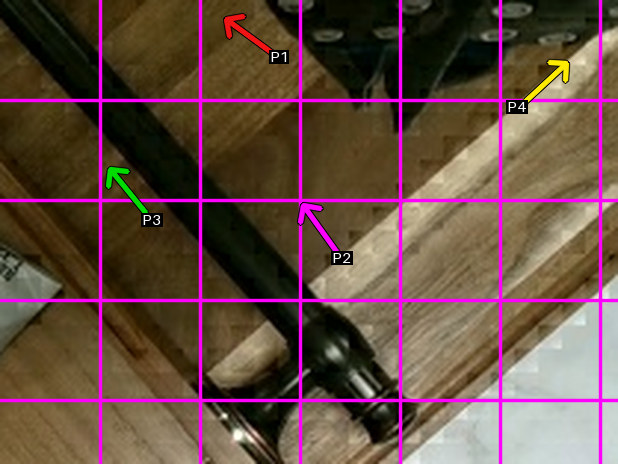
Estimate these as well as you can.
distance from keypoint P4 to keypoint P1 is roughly 16.6 cm
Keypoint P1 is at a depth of 46.2 cm.
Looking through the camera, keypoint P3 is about 44.6 cm away.
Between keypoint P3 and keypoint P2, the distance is 9.7 cm.
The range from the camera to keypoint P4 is 46.0 cm.
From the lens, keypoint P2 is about 44.6 cm away.
